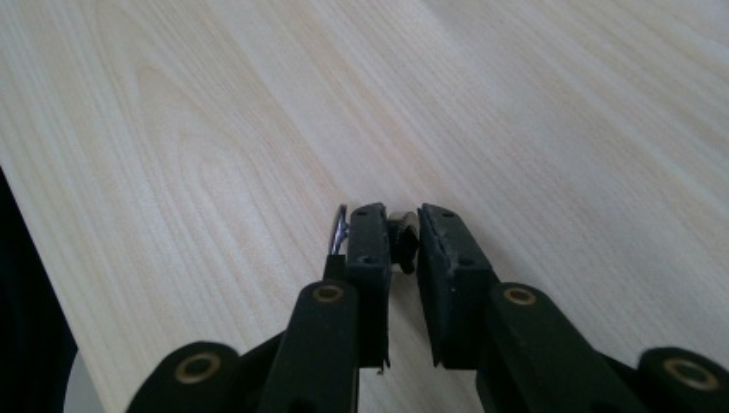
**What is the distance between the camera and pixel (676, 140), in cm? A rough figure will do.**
Around 11 centimetres

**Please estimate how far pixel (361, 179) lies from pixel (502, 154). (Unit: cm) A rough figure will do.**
Around 5 centimetres

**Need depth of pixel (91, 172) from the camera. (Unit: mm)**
Around 143 millimetres

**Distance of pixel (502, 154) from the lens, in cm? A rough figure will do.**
Around 12 centimetres

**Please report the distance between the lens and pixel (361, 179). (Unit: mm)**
Around 126 millimetres

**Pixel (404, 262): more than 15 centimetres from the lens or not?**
No

